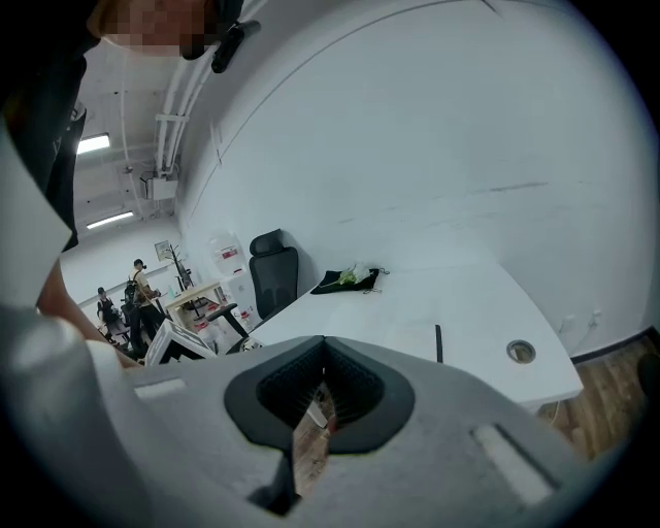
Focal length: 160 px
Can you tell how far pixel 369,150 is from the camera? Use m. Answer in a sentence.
It's roughly 0.621 m from the lens.
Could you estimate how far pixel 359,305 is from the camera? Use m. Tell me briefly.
Depth: 0.557 m.
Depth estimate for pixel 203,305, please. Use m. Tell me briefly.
3.596 m.
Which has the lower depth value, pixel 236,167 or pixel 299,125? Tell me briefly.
Pixel 299,125, I think.
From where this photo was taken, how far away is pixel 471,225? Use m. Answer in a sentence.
I'd estimate 0.495 m.
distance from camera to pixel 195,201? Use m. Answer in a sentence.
The camera is 2.183 m from pixel 195,201.
